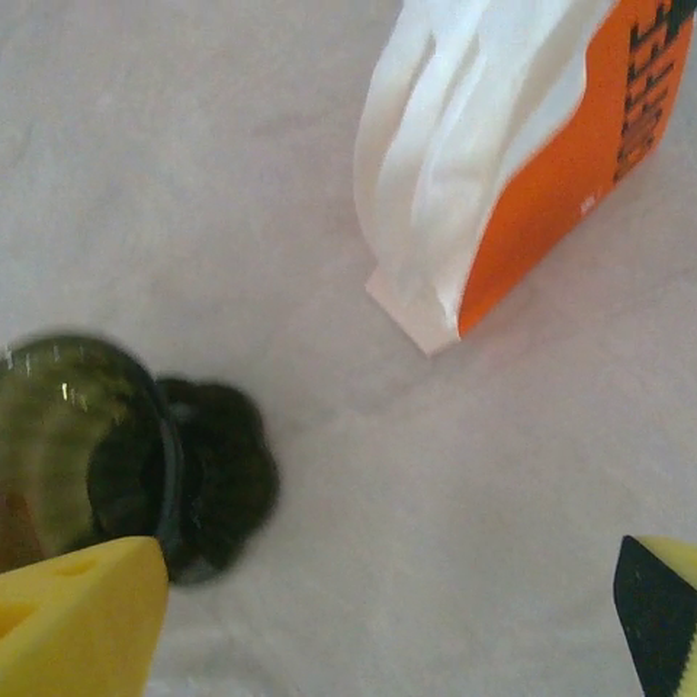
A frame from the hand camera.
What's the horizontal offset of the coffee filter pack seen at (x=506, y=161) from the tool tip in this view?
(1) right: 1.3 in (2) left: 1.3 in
(1) right: 1.3 in
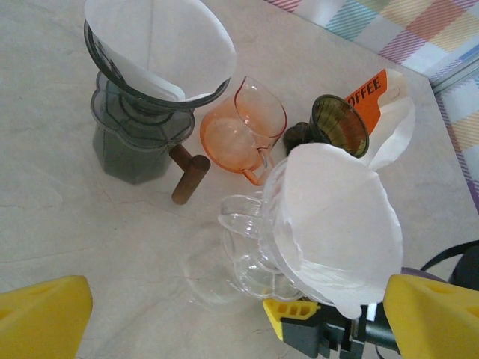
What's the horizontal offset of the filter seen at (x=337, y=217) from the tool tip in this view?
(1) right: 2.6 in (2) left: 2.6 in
(1) right: 2.6 in
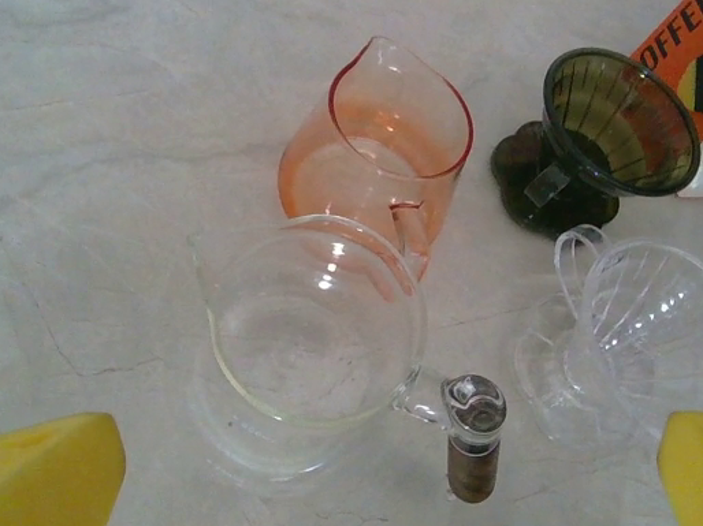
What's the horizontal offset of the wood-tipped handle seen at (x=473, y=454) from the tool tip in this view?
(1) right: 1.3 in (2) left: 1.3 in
(1) right: 1.3 in
